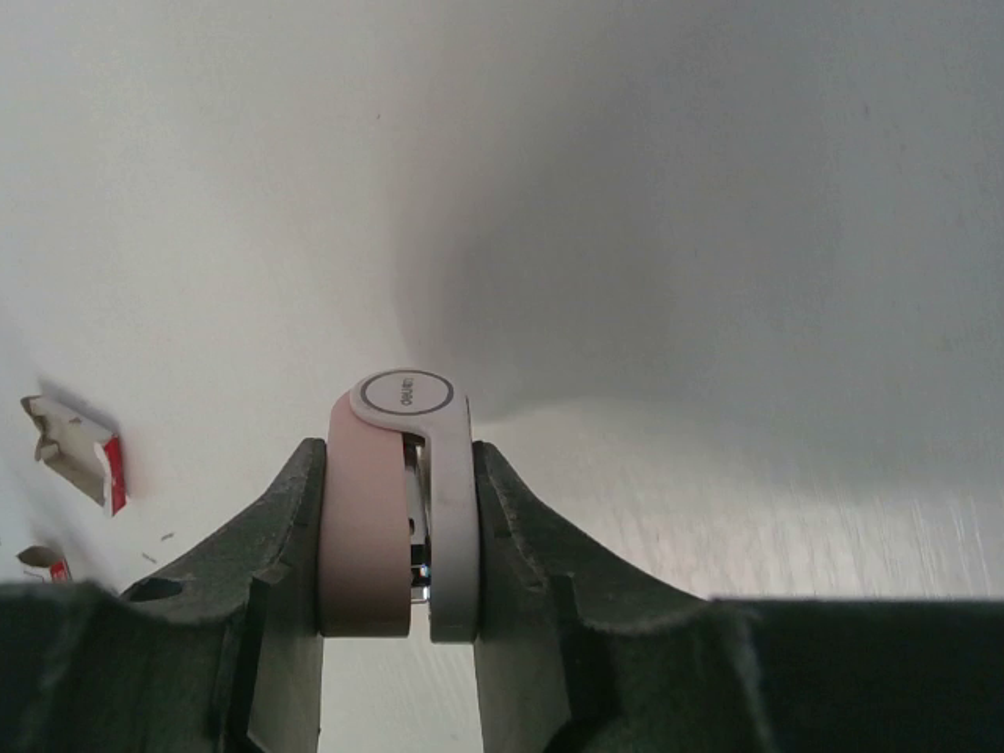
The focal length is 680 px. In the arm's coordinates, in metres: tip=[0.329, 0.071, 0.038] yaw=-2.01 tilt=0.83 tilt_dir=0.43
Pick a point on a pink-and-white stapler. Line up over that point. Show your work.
Pink-and-white stapler: pixel (399, 471)
Where the gripper would land: (481, 408)
Gap right in the image ≈ 0.014 m, ignoring height (the point only appears left of the landing spot because of the viewpoint)
Gap up in the image ≈ 0.010 m, ignoring height (the point only appears below the landing spot because of the viewpoint)
Image right, in the arm's axes = (cos(yaw), sin(yaw)) = (cos(-2.01), sin(-2.01)) = (-0.425, -0.905)
Image up, in the arm's axes = (-sin(yaw), cos(yaw)) = (0.905, -0.425)
Move = gap right * image right + gap up * image up = 0.014 * (-0.425, -0.905) + 0.010 * (0.905, -0.425) = (0.003, -0.017) m
Goal = tip + move = (0.329, 0.071) + (0.003, -0.017) = (0.332, 0.054) m
Distance to move = sqrt(0.003^2 + (-0.017)^2) = 0.017 m
Already lined up (within 0.02 m)? 0.017 < 0.02, so yes
